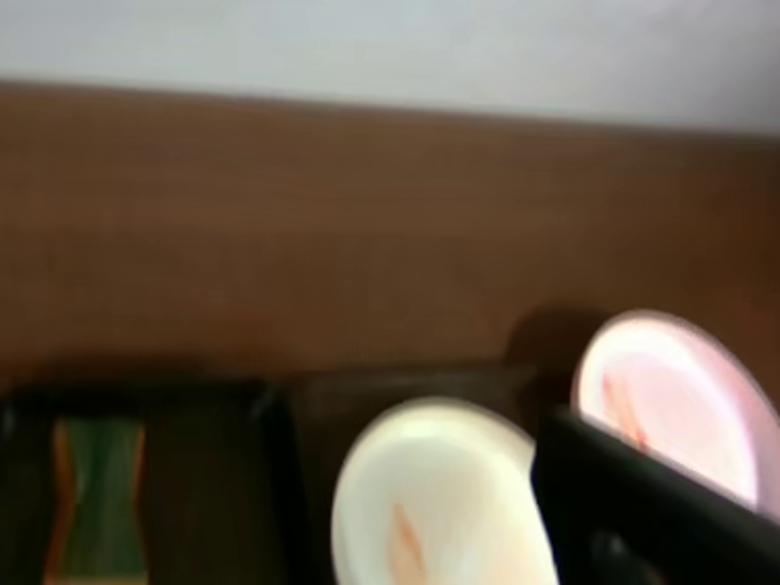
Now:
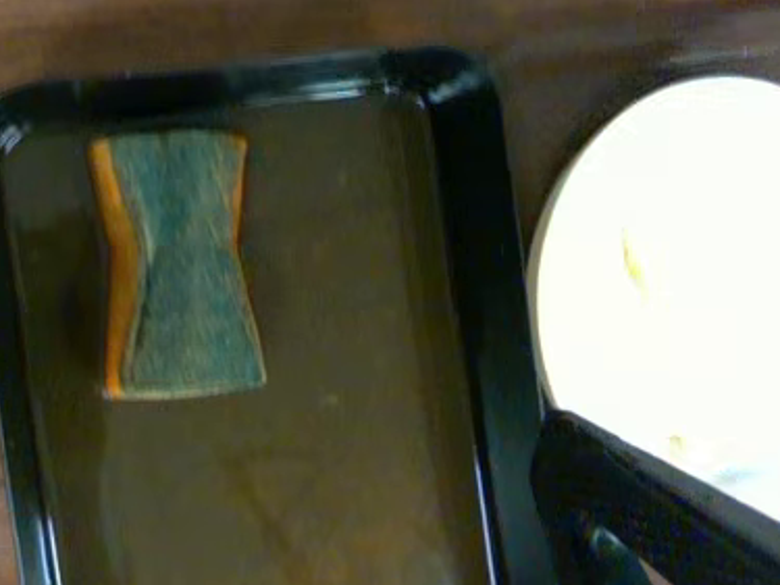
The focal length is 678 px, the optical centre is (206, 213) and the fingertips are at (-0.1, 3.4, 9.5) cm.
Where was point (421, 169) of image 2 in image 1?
[254, 458]
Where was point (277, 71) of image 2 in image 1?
[164, 386]
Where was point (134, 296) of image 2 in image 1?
[67, 521]
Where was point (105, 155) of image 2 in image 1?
[61, 430]
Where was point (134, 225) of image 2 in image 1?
[72, 475]
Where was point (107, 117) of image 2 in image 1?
[66, 410]
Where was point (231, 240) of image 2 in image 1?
[132, 491]
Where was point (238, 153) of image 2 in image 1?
[139, 434]
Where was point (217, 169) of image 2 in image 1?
[126, 443]
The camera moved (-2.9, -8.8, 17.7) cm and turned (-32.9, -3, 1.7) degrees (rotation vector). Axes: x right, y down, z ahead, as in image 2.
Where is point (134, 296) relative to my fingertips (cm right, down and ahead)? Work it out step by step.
In image 1: (67, 521)
Lens distortion: small
With the camera's turn undone = (67, 521) rotated by (32.9, 3, -1.7) degrees = (117, 114)
Parallax in y = 114 - 296 = -182 px
Pixels from centre = 114 - 213 = -99 px
Depth = (focal length * move down - pixels from centre * move ahead) / parallax = (678 * (-8.8) - (-99) * 17.7) / (-182) = (-5966.4 - (-1752.3)) / (-182) = -4214.1 / (-182) = 23.2 cm
Right of the camera = (x - centre x) * depth / focal length = (134 - 206) * 23.2 / 678 = -2.5 cm
Down from the camera = (y - centre y) * depth / focal length = (296 - 213) * 23.2 / 678 = 2.8 cm
From the fingertips = (right, down, depth) - fingertips = (-2.5, 2.8, 23.2) - (-0.1, 3.4, 9.5) = (-2.4, -0.6, 13.7) cm
Between the fingers? no
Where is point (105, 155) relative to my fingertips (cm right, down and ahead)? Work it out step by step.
In image 1: (61, 430)
Lens distortion: small
With the camera's turn undone = (61, 430) rotated by (32.9, 3, -1.7) degrees = (101, 33)
Parallax in y = 33 - 155 = -122 px
Pixels from centre = 33 - 213 = -180 px
Depth = (focal length * move down - pixels from centre * move ahead) / parallax = (678 * (-8.8) - (-180) * 17.7) / (-122) = (-5966.4 - (-3186)) / (-122) = -2780.4 / (-122) = 22.8 cm
Right of the camera = (x - centre x) * depth / focal length = (105 - 206) * 22.8 / 678 = -3.4 cm
Down from the camera = (y - centre y) * depth / focal length = (155 - 213) * 22.8 / 678 = -2.0 cm
From the fingertips = (right, down, depth) - fingertips = (-3.4, -2.0, 22.8) - (-0.1, 3.4, 9.5) = (-3.3, -5.4, 13.3) cm
Between the fingers? no
